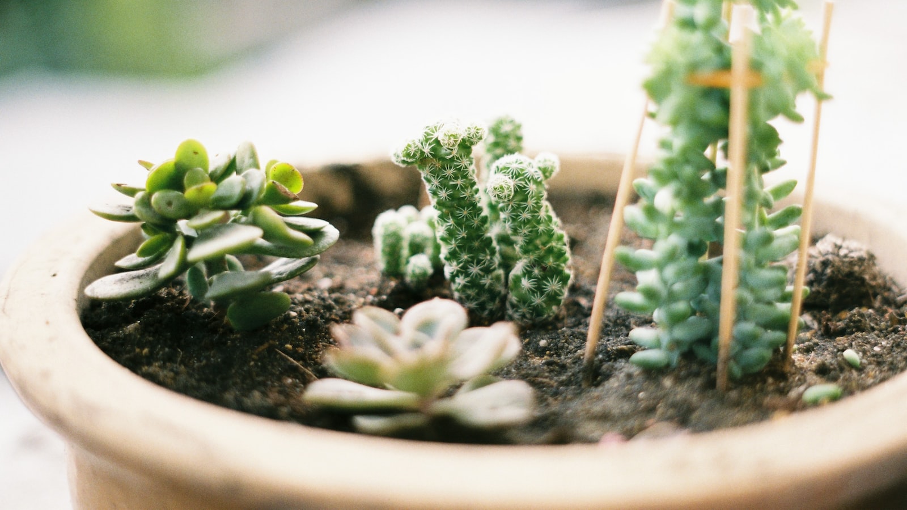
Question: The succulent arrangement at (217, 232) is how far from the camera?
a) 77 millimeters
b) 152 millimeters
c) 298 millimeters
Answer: c

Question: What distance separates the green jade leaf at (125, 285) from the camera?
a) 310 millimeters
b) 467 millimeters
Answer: a

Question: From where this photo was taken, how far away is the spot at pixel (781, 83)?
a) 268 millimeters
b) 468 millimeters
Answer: a

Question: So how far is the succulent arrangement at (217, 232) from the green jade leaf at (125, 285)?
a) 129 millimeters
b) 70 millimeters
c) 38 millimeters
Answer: c

